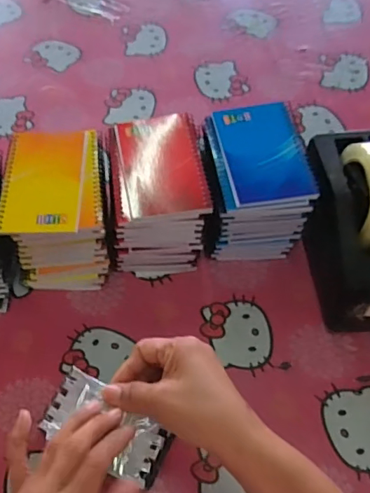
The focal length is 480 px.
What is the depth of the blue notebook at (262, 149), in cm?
50.3
